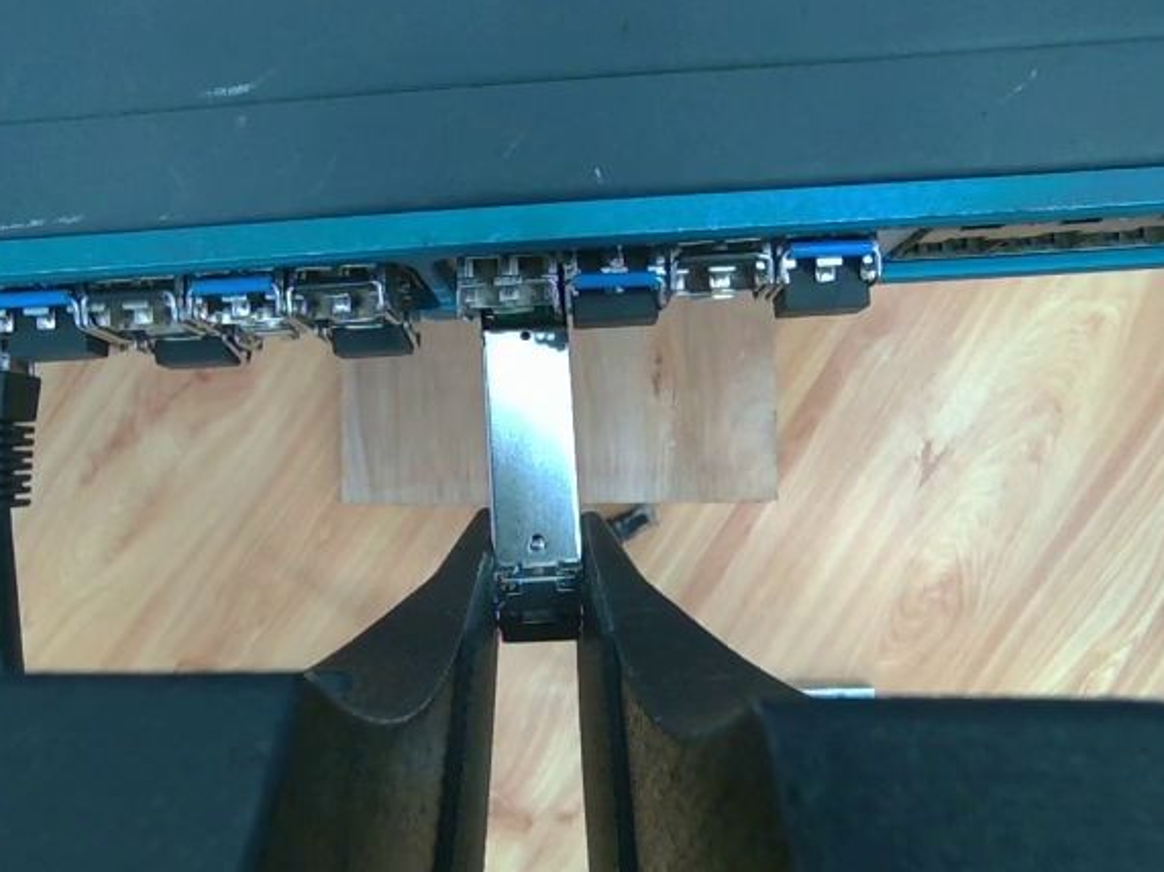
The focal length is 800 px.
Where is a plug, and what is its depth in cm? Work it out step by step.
Location: (533, 443)
Edge pixels: (524, 327), (542, 640)
Apparent span = sqrt((542 - 524)^2 + (640 - 327)^2) = 314 px
Physical span ≈ 5.1 cm
Distance from the camera = focal length * physical span / apparent span = 800 * 5.1 / 314 = 13.0 cm
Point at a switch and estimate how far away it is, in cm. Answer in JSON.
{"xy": [492, 56], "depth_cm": 10.0}
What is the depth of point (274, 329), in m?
0.12
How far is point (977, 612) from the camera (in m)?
0.40
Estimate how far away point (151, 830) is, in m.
0.03
